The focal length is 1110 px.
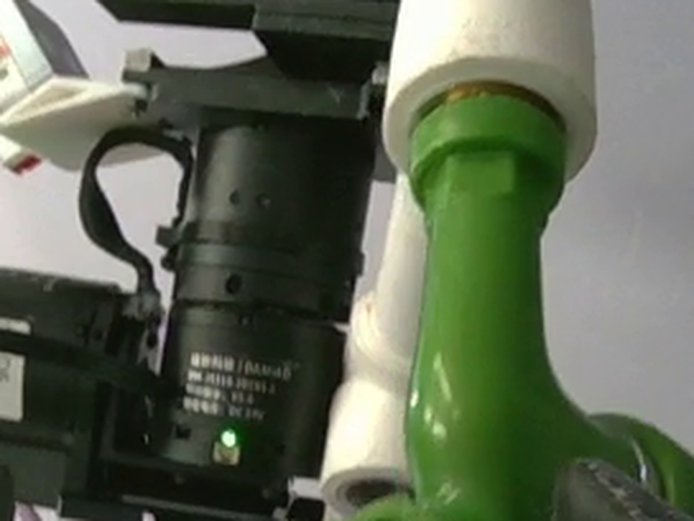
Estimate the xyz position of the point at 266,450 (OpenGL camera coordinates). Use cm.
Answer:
(-2.3, -5.6, -31.9)

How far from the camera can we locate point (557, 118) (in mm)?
198

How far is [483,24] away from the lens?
19.4 cm

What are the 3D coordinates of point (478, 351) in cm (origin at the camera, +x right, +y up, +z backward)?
(2.0, -1.4, -16.5)

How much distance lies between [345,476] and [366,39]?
122mm

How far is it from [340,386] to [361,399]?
12 mm

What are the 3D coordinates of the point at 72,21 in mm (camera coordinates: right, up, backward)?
(-187, 161, -768)

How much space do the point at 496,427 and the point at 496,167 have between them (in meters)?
0.05

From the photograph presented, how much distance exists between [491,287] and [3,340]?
18.4cm

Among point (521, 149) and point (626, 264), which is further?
point (626, 264)

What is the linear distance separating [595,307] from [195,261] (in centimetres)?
43.6

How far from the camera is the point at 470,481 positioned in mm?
151

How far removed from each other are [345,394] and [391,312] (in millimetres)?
38

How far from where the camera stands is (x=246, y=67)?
1.119 ft

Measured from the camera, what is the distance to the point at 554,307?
2.347 ft

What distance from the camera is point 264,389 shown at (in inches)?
12.62

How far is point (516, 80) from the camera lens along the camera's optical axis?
19.5 centimetres

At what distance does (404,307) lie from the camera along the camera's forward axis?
29.4cm

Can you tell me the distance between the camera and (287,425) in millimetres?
321
